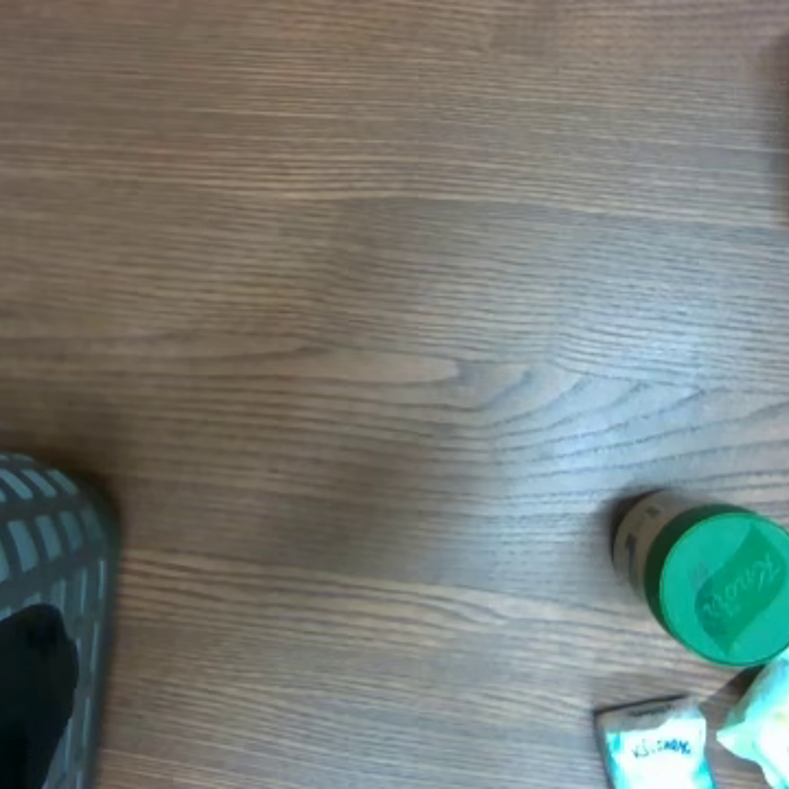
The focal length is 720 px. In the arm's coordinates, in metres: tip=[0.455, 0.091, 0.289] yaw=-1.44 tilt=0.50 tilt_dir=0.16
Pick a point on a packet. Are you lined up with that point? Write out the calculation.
Packet: pixel (654, 730)
Going straight down, the gripper lands at: (426, 482)
Offset right in the picture ≈ 0.114 m
Offset up in the picture ≈ -0.121 m
Picture right, in the arm's axes = (cos(yaw), sin(yaw)) = (cos(-1.44), sin(-1.44)) = (0.130, -0.991)
Picture up, in the arm's axes = (-sin(yaw), cos(yaw)) = (0.991, 0.130)
Move = offset right × picture right + offset up × picture up = 0.114 × (0.130, -0.991) + (-0.121) × (0.991, 0.130) = (-0.105, -0.129) m
New position = tip + move = (0.455, 0.091) + (-0.105, -0.129) = (0.350, -0.038) m
Length of the move = √((-0.105)² + (-0.129)²) = 0.166 m
Lined up (within 0.02 m)? 0.166 ≥ 0.02, so no
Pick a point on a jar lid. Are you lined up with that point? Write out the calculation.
Jar lid: pixel (733, 581)
Going straight down, the gripper lands at: (426, 482)
Offset right in the picture ≈ 0.130 m
Offset up in the picture ≈ -0.034 m
Picture right, in the arm's axes = (cos(yaw), sin(yaw)) = (cos(-1.44), sin(-1.44)) = (0.130, -0.991)
Picture up, in the arm's axes = (-sin(yaw), cos(yaw)) = (0.991, 0.130)
Move = offset right × picture right + offset up × picture up = 0.130 × (0.130, -0.991) + (-0.034) × (0.991, 0.130) = (-0.017, -0.133) m
New position = tip + move = (0.455, 0.091) + (-0.017, -0.133) = (0.438, -0.042) m
Length of the move = √((-0.017)² + (-0.133)²) = 0.134 m
Lined up (within 0.02 m)? 0.134 ≥ 0.02, so no
